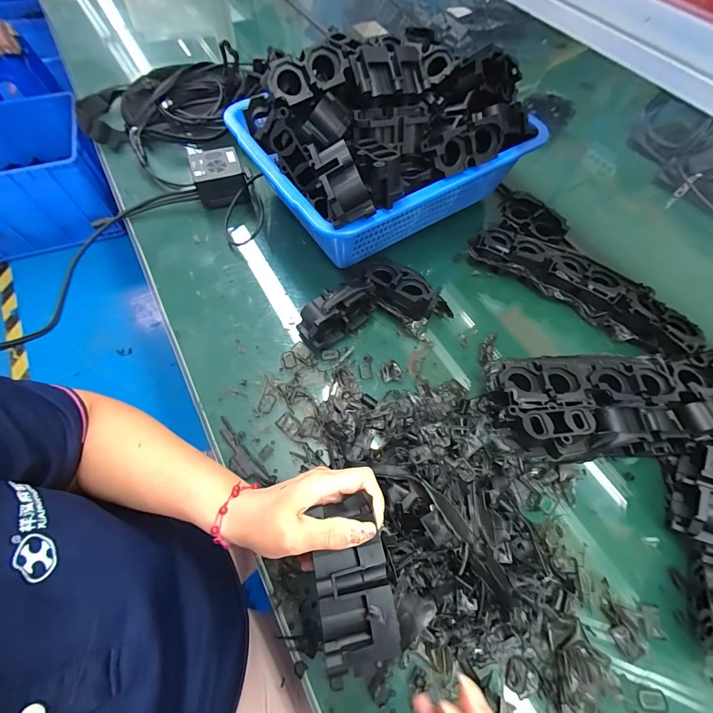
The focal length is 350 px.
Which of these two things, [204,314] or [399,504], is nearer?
[399,504]

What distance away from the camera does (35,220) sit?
1514mm

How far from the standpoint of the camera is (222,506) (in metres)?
0.27

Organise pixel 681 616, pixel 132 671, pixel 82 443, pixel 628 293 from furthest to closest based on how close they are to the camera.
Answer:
pixel 628 293
pixel 681 616
pixel 82 443
pixel 132 671

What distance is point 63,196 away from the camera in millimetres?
1459

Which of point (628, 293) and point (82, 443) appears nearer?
point (82, 443)

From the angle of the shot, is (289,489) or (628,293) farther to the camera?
(628,293)

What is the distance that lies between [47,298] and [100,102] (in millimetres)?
1152

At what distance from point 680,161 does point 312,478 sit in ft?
3.00

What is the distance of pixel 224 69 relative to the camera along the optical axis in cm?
69.8

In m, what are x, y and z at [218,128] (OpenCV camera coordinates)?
(-0.264, -0.434, 0.658)

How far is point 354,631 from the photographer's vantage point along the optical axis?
23.1cm

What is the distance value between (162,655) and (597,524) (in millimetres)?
725

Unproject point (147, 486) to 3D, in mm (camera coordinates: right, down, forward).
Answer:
(-176, 110, 291)

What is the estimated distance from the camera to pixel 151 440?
317 millimetres

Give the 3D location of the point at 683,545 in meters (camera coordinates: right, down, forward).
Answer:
(0.351, 0.202, 0.370)

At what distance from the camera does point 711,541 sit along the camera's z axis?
34.6 cm

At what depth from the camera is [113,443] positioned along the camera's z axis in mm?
305

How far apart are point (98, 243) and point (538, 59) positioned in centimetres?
176.1

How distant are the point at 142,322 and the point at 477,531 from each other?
1.48 meters

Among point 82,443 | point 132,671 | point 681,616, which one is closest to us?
point 132,671

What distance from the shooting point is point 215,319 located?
1.544ft

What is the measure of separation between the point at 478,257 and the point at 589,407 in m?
0.26
